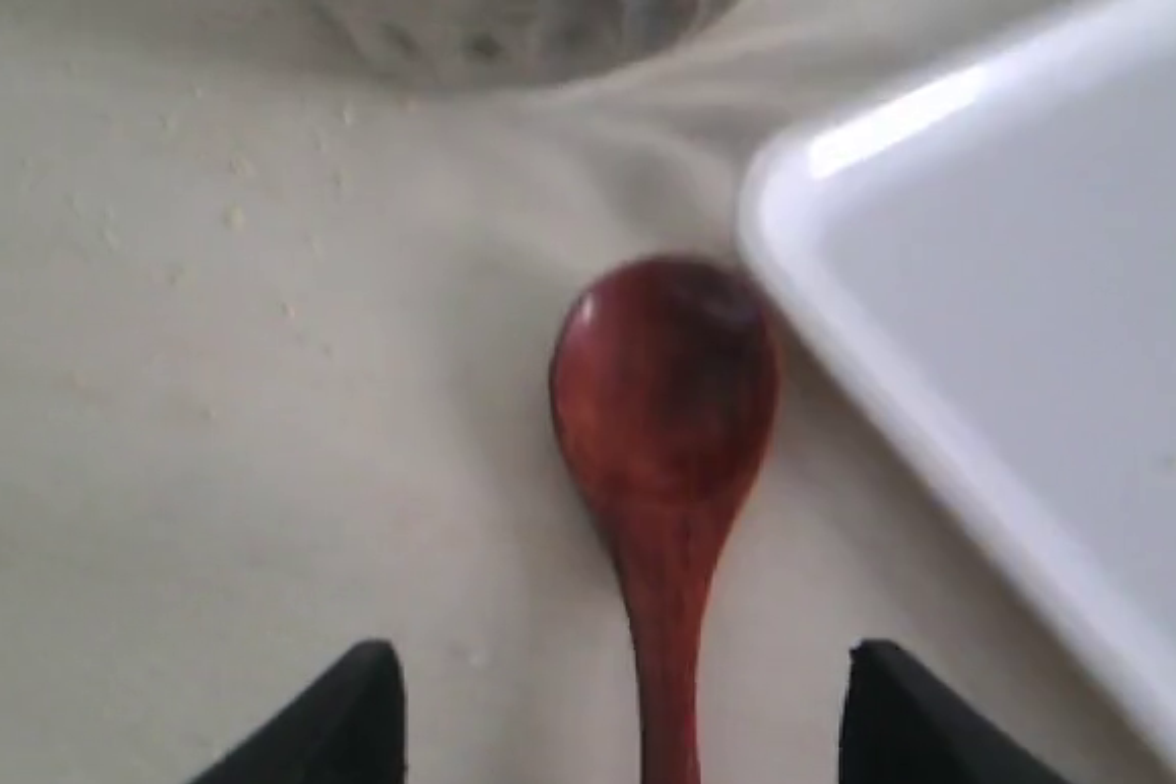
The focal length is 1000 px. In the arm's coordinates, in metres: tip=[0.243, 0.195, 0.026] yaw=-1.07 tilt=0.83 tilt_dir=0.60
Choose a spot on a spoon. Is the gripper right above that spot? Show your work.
Spoon: at (665, 370)
Spot straight below the gripper: (646, 760)
Offset right in the image ≈ 0.003 m
Offset up in the image ≈ 0.067 m
Image right, in the arm's axes = (cos(yaw), sin(yaw)) = (cos(-1.07), sin(-1.07)) = (0.480, -0.877)
Image up, in the arm's axes = (-sin(yaw), cos(yaw)) = (0.877, 0.480)
Move = offset right * image right + offset up * image up = 0.003 * (0.480, -0.877) + 0.067 * (0.877, 0.480) = (0.060, 0.030) m
Target = tip + move = (0.243, 0.195) + (0.060, 0.030) = (0.303, 0.225) m
Distance to move = sqrt(0.060^2 + 0.030^2) = 0.067 m
Lined up (within 0.02 m)? 0.067 >= 0.02, so no
